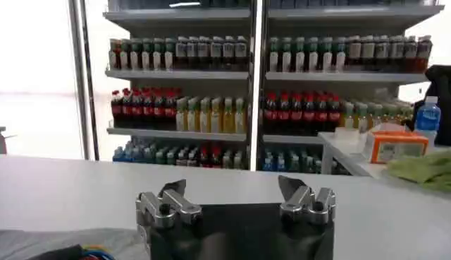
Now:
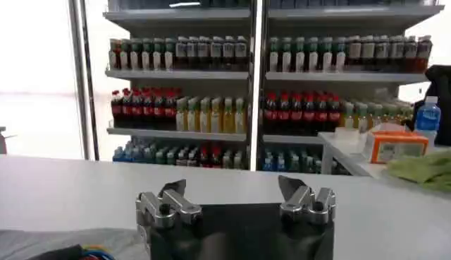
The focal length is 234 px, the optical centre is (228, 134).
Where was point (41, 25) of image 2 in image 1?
[54, 35]
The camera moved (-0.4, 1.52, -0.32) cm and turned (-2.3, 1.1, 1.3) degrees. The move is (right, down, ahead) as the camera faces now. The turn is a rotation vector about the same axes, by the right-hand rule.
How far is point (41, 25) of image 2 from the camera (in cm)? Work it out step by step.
In image 1: (54, 35)
Lens distortion: small
With the camera's turn undone = (54, 35) rotated by (2.3, -1.1, -1.3) degrees = (41, 26)
Disparity in y = 26 - 25 = 1 px, too small to triangulate
Depth by eye ≈ 202.5 cm
